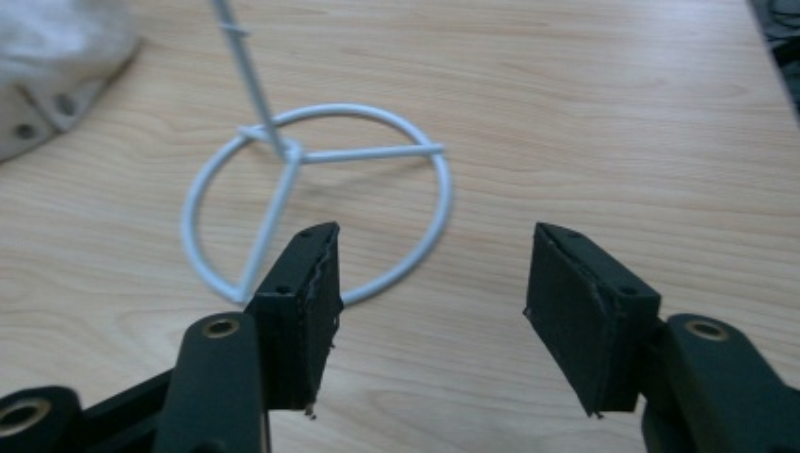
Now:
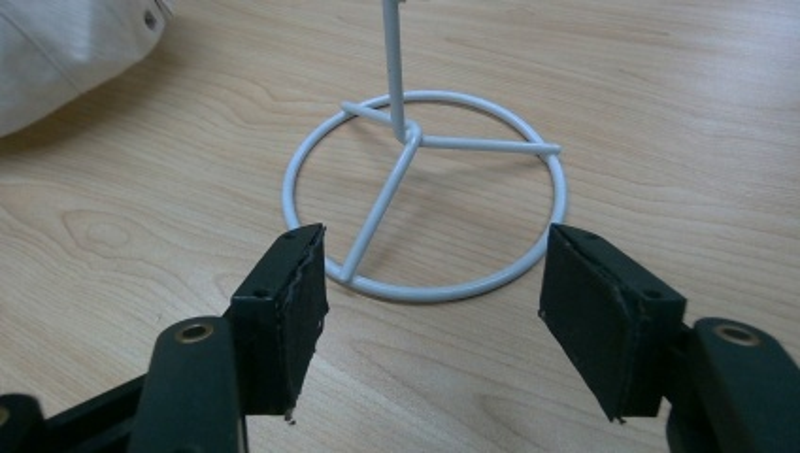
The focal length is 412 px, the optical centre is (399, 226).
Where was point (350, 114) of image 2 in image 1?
[246, 137]
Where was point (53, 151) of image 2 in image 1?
out of view
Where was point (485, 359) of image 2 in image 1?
[375, 357]
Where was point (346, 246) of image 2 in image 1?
[240, 267]
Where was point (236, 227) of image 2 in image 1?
[138, 264]
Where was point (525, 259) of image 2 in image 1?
[411, 257]
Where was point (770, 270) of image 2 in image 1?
[627, 237]
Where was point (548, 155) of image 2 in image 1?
[433, 155]
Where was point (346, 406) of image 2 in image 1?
hidden
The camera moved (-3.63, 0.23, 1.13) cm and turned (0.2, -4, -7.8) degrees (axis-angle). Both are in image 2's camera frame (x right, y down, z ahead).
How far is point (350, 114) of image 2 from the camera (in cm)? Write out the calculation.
Match in image 1: (246, 137)
Lens distortion: small
Without the rotation = (246, 137) rotated by (-0.2, 4, 7.8) degrees = (291, 123)
Disparity in x = 291 - 350 = -59 px
Pixels from centre = 291 - 399 = -108 px
Depth = (focal length * move right - pixels from centre * move ahead) / disparity = (412 * (-3.63) - (-108) * 1.13) / (-59) = (-1495.56 - (-122.04)) / (-59) = -1373.52 / (-59) = 23.3 cm
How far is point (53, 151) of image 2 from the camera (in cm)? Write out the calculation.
Match in image 1: out of view, so can't triangulate
Depth: about 23.3 cm
